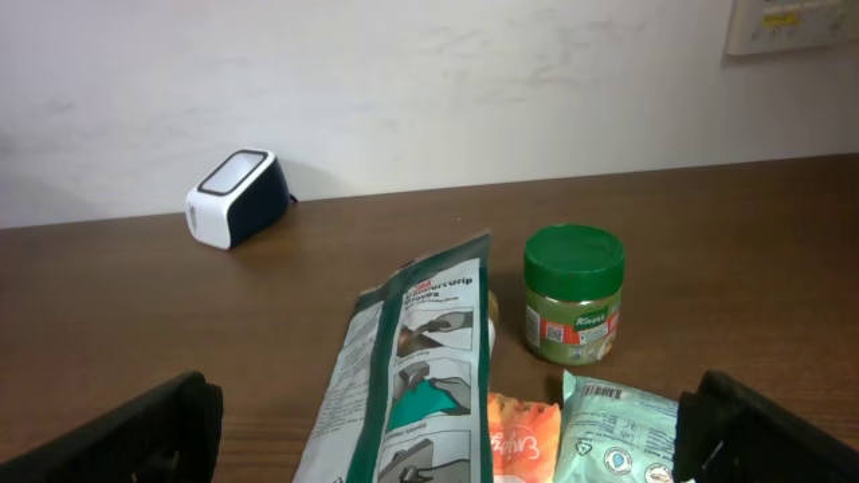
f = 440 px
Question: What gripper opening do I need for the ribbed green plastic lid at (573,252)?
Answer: about 6.1 cm

